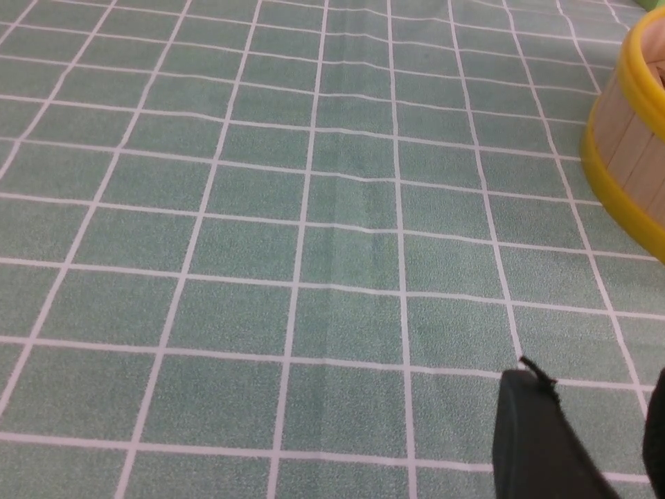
With the surface at column 82, row 324 set to zero depth, the surface at column 68, row 134 sits at 9.0 centimetres.
In this photo, of the surface at column 357, row 76 and the surface at column 228, row 125, the more distant one is the surface at column 357, row 76.
From the look of it, the surface at column 276, row 363 is 24.7 centimetres from the camera.
From the camera, the surface at column 201, row 50 is more distant than the surface at column 399, row 158 by 6.9 centimetres.
A straight line from the surface at column 399, row 158 to the surface at column 201, row 50 would be 16.5 centimetres long.
